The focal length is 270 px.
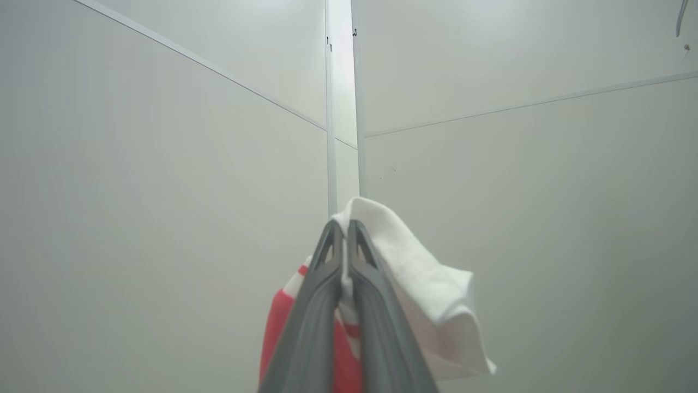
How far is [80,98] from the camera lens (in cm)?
41.2

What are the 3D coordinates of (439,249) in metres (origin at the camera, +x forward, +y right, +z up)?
(0.743, 0.253, -0.166)

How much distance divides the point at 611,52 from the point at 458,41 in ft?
1.226

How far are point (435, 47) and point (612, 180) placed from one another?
0.584 metres

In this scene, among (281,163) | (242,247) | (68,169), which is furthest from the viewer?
(281,163)

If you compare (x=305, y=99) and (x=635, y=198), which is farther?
(x=305, y=99)

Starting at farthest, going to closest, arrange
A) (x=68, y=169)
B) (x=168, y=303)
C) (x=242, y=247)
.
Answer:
(x=242, y=247)
(x=168, y=303)
(x=68, y=169)

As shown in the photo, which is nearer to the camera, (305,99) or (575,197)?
(575,197)

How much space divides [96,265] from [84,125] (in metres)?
0.228

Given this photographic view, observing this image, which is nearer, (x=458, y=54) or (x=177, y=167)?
(x=177, y=167)

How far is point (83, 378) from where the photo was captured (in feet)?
1.190

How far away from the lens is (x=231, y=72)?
2.148 ft

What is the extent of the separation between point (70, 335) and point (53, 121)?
0.321 metres

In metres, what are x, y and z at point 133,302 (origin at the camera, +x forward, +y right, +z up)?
(0.456, -0.375, -0.198)

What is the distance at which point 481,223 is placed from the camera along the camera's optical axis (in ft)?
2.337

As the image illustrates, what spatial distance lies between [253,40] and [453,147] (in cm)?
62.9

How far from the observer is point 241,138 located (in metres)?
0.675

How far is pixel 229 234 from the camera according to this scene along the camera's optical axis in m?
0.623

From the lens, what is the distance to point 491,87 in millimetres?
761

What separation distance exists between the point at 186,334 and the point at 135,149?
370 mm

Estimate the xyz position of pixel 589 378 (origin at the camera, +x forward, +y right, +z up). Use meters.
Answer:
(0.567, 0.545, -0.426)

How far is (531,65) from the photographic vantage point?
713 mm

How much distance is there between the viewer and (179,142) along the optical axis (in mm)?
551
